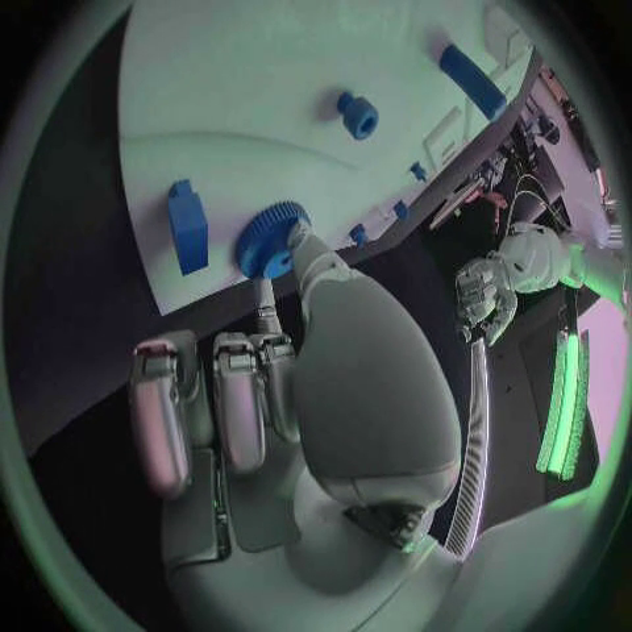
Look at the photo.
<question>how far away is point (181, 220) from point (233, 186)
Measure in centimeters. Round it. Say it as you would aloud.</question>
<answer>four centimetres</answer>
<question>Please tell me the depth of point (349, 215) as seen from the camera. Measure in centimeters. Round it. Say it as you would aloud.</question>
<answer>nineteen centimetres</answer>
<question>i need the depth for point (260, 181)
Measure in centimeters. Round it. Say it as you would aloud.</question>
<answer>nine centimetres</answer>
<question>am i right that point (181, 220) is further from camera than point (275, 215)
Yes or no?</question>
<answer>no</answer>
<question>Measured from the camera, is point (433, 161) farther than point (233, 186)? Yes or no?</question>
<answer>yes</answer>
